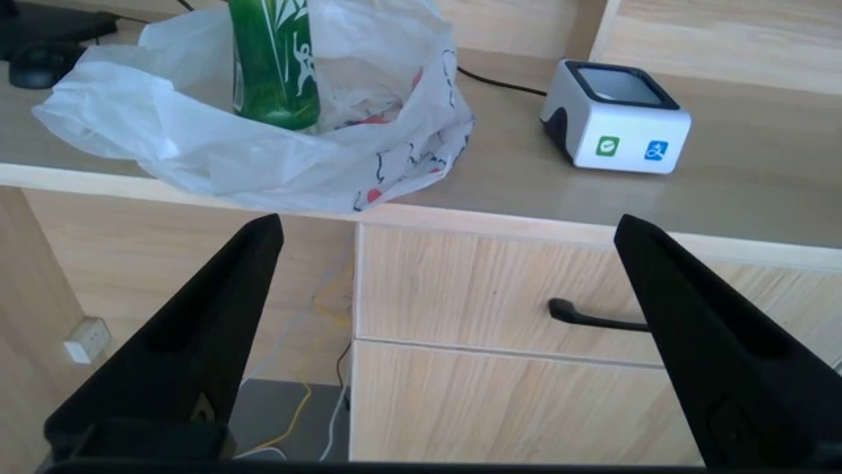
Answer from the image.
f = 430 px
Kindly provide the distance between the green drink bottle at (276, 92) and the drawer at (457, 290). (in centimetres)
21.6
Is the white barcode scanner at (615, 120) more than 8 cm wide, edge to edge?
Yes.
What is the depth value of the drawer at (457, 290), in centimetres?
36.6
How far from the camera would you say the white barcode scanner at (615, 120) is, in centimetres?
35.2
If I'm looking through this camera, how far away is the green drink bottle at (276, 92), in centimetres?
32.8
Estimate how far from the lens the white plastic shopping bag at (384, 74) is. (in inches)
17.4
